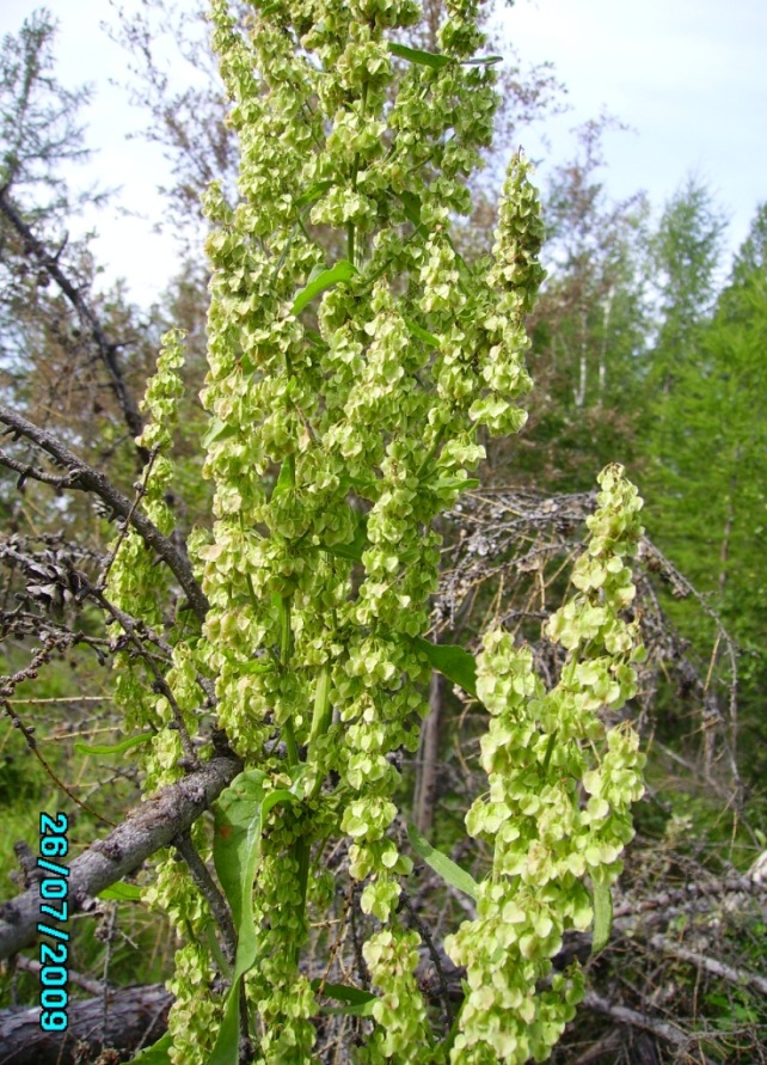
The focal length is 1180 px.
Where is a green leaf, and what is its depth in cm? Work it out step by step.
Location: (115, 746)
Edges: (77, 751), (151, 738)
Size in pixels = √((151 - 77)² + (751 - 738)²) = 75 px
Actual size ≈ 4.5 cm
Distance from the camera = focal length · actual size / size in pixels = 1180 · 4.5 / 75 = 70.8 cm
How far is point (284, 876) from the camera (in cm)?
66.8
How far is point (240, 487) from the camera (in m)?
0.626
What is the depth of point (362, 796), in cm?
65.0
